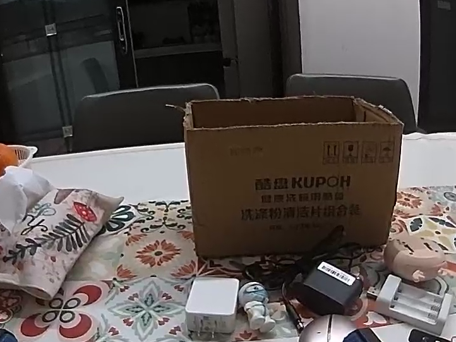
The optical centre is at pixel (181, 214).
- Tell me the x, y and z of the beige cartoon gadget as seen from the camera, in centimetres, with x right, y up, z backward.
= 23.4, -3.7, -33.4
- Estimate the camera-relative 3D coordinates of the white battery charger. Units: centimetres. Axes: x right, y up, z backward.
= 22.9, -7.9, -32.2
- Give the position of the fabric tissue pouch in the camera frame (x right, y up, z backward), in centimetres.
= -15.7, -2.1, -39.6
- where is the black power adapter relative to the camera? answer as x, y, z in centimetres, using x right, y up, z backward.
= 13.6, -5.9, -32.9
